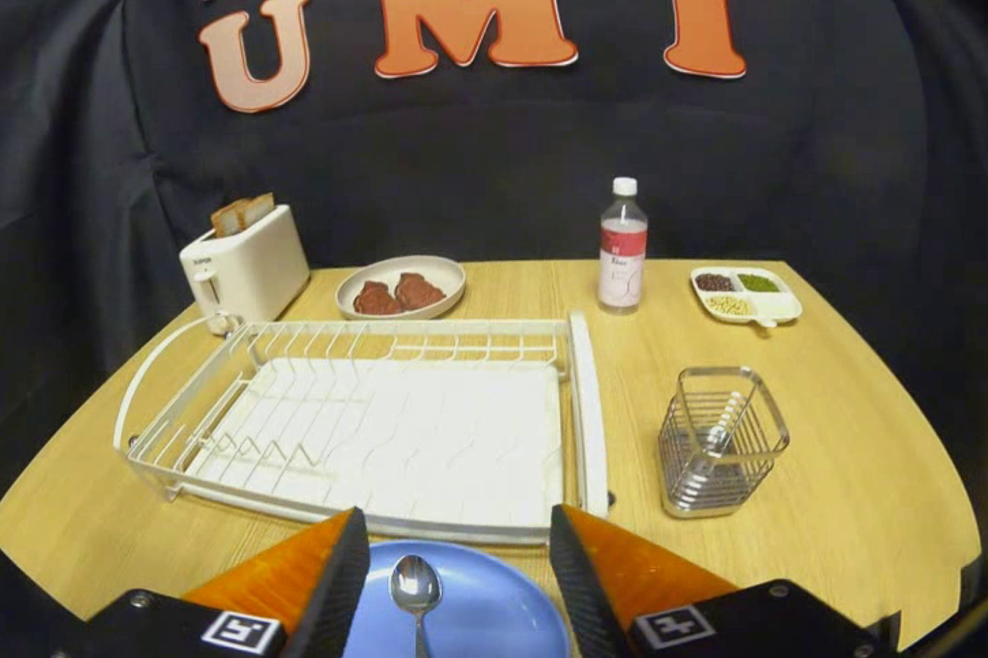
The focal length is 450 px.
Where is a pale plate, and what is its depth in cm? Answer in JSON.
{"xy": [432, 266], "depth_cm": 69.8}
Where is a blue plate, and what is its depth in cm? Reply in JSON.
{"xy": [492, 627], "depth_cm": 22.0}
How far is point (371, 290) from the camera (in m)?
0.656
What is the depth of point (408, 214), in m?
0.802
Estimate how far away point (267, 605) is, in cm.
7.9
